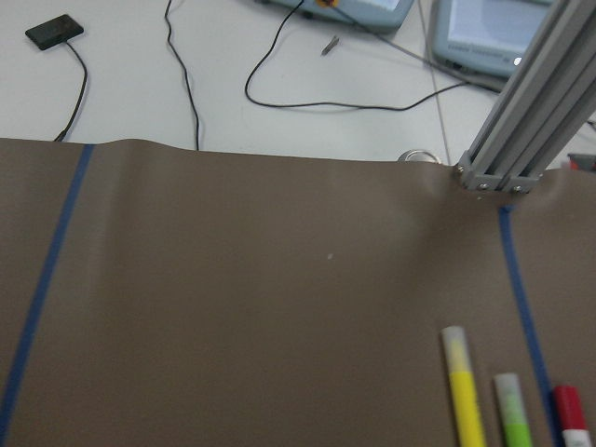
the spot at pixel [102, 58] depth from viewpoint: 0.687 m.
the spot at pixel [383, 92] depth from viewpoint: 0.684 m.
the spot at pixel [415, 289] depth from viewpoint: 0.376 m.
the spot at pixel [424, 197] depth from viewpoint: 0.428 m.
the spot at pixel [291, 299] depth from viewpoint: 0.362 m.
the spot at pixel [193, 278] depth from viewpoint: 0.366 m.
